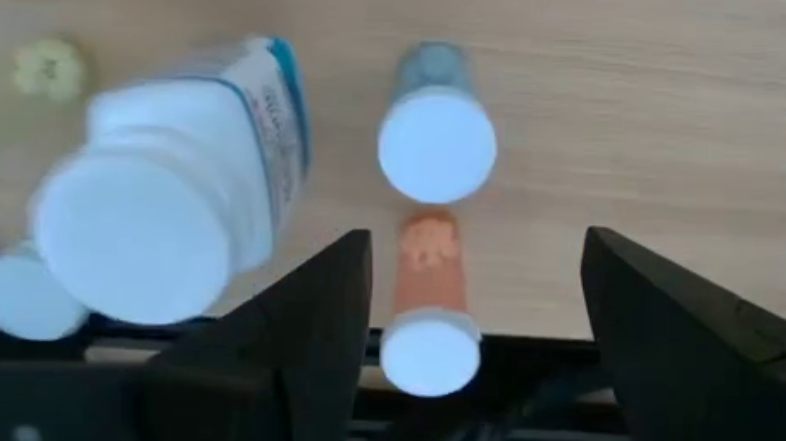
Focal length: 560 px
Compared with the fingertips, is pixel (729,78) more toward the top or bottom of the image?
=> top
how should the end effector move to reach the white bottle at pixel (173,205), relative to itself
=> 2.4 inches to the left, 0.3 inches up and 0.2 inches forward
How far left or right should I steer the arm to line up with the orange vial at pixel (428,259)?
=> 0.4 inches to the left
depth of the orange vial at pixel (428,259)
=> 7.4 inches
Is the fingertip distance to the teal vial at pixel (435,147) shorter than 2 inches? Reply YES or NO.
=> YES
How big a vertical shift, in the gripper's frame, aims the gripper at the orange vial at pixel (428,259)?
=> 1.6 inches down
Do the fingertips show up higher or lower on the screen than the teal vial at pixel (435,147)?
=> lower
